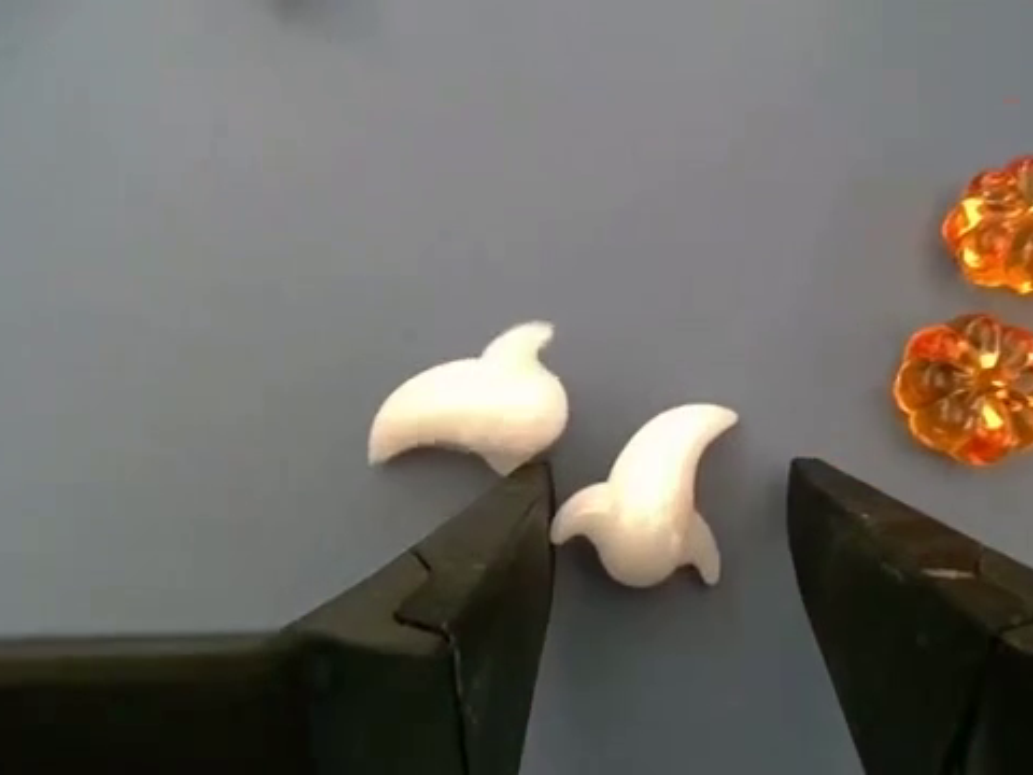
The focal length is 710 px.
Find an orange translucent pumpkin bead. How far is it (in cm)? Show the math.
Location: (1029, 224)
Edges: (1030, 158), (1030, 291)
Size in the image = 291 - 158 = 133 px
Physical size ≈ 2.2 cm
Distance from the camera = focal length · physical size / size in the image = 710 · 2.2 / 133 = 11.7 cm
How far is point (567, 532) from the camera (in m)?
0.10
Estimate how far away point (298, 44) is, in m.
0.13
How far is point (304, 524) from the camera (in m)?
0.11
